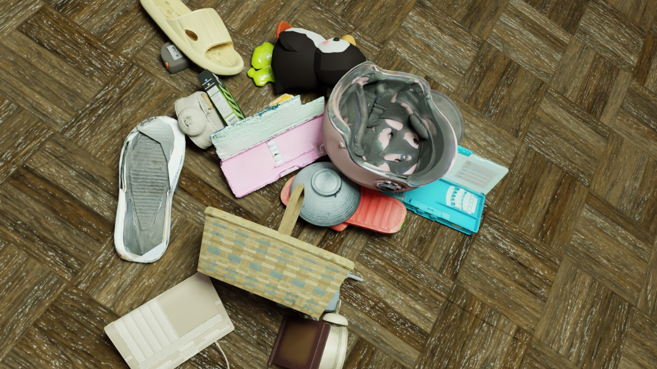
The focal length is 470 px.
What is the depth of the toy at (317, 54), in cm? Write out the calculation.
Edges: (271, 58), (365, 58)
Physical span: about 18.9 cm
Apparent span = 365 - 271 = 94 px
Depth = focal length * physical span / apparent span = 470 * 18.9 / 94 = 94.5 cm
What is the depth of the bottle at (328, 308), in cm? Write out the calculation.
Edges: (277, 305), (340, 290)
Physical span: about 11.9 cm
Apparent span = sqrt((340 - 277)^2 + (305 - 290)^2) = 65 px
Depth = focal length * physical span / apparent span = 470 * 11.9 / 65 = 86.0 cm
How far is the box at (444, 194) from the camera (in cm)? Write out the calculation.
Edges: (389, 193), (472, 234)
Physical span: about 19.5 cm
Apparent span = sqrt((472 - 389)^2 + (234 - 193)^2) = 93 px
Depth = focal length * physical span / apparent span = 470 * 19.5 / 93 = 98.5 cm
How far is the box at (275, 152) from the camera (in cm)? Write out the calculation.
Edges: (216, 153), (324, 102)
Physical span: about 22.7 cm
Apparent span = sqrt((324 - 216)^2 + (153 - 102)^2) = 119 px
Depth = focal length * physical span / apparent span = 470 * 22.7 / 119 = 89.7 cm
